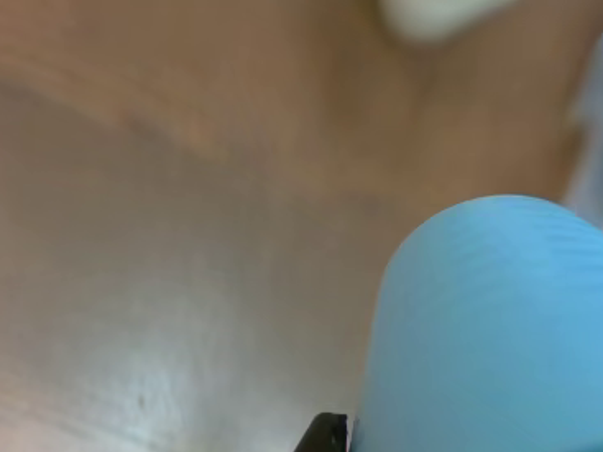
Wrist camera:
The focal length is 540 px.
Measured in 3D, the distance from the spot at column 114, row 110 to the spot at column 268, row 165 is 94 millimetres.
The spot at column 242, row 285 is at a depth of 329 millimetres.
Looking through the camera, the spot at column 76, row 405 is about 322 millimetres away.
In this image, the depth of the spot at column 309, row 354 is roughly 332 millimetres.
